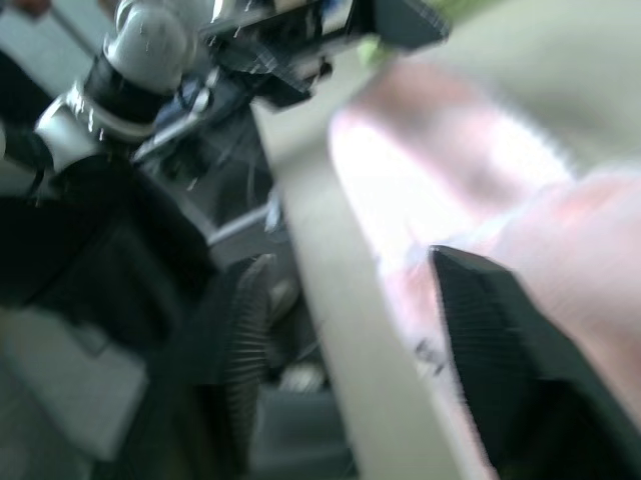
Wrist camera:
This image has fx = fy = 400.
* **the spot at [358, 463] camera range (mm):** 174
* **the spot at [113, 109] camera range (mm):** 327
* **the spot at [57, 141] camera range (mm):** 322
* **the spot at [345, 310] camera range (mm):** 229
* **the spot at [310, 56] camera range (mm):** 258
